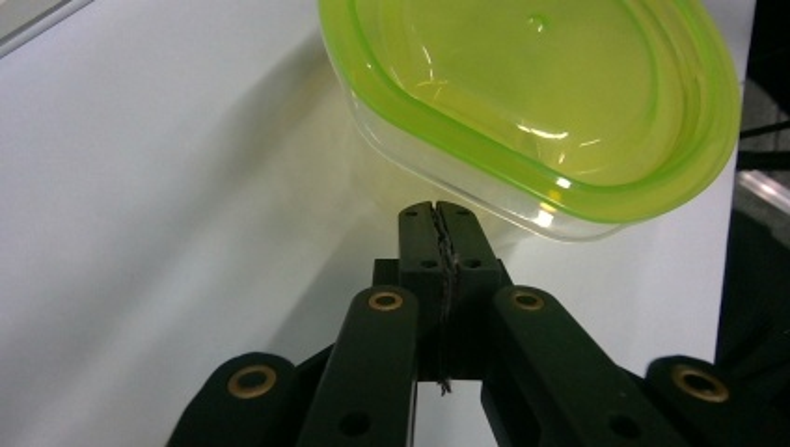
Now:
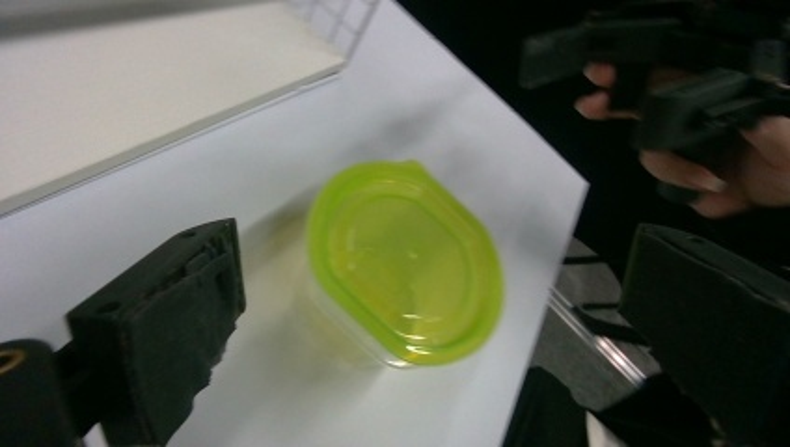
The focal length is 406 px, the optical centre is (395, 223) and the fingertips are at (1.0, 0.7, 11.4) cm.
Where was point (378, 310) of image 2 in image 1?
[499, 134]
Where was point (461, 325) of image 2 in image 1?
[652, 149]
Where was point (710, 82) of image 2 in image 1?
out of view
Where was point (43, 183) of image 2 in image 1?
out of view
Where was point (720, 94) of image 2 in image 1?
out of view
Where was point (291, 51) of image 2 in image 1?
out of view
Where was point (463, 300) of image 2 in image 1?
[651, 95]
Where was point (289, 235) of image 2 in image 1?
[323, 83]
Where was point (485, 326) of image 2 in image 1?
[710, 142]
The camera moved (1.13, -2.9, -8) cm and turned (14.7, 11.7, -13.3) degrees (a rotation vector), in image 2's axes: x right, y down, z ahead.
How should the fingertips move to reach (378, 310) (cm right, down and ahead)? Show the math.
Same point in image 1: (499, 134)
Lens distortion: small
With the camera's turn undone = (499, 134) rotated by (-14.7, -11.7, 13.3) degrees = (418, 256)
Disparity in y = 256 − 310 = -54 px
Pixels from centre = 256 − 223 = 33 px
Depth = (focal length × move down − pixels from centre × move ahead) ÷ disparity = (406 × (-2.9) − 33 × (-8)) ÷ (-54) = (-1177.4 − (-264)) ÷ (-54) = -913.4 ÷ (-54) = 16.9 cm
Right of the camera = (x − centre x) × depth ÷ focal length = (378 − 395) × 16.9 ÷ 406 = -0.7 cm
Down from the camera = (y − centre y) × depth ÷ focal length = (310 − 223) × 16.9 ÷ 406 = 3.6 cm
Offset = (right, down, depth) − fingertips = (-0.7, 3.6, 16.9) − (1.0, 0.7, 11.4) = (-1.7, 2.9, 5.5) cm
Between the fingers? no
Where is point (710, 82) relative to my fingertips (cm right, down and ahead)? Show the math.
Same point in image 1: out of view, so can't triangulate
Depth ≈ 14.7 cm
Right of the camera ≈ 11.6 cm
Down from the camera ≈ -5.2 cm
Offset = (right, down, depth) − fingertips = (11.6, -5.2, 14.7) − (1.0, 0.7, 11.4) = (10.6, -5.9, 3.3) cm
Between the fingers? no
